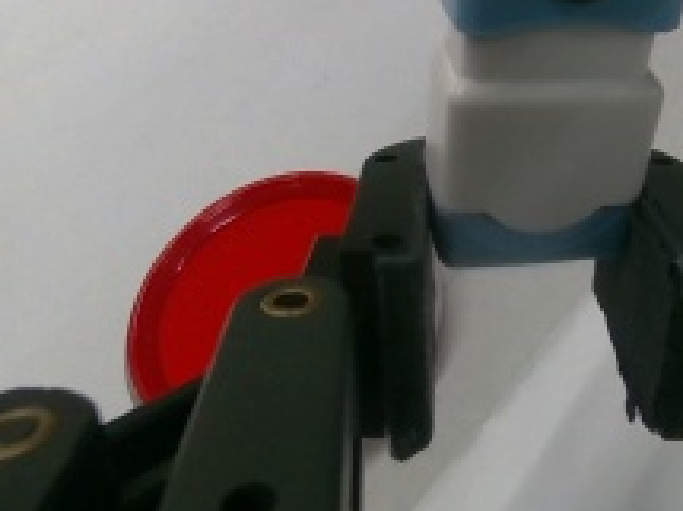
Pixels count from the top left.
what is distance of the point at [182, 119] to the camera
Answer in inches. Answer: 9.9
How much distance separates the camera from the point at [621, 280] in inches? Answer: 3.4
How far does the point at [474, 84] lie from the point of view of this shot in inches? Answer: 2.8
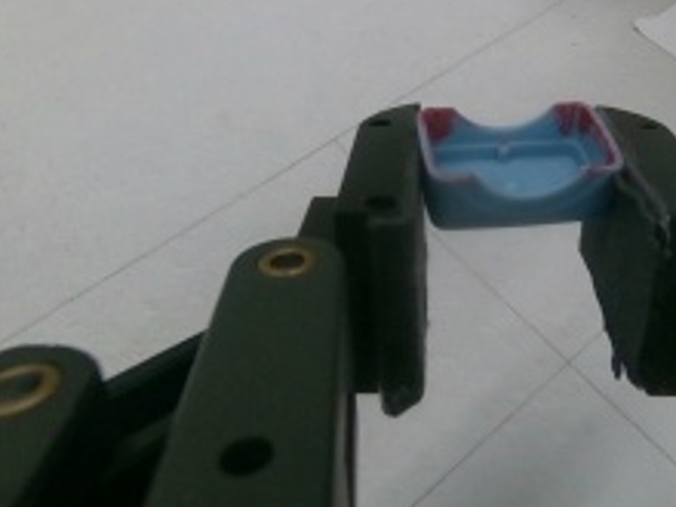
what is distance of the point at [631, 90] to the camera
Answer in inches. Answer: 7.5
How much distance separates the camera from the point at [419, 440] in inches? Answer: 5.7
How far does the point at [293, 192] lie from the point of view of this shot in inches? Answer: 7.4
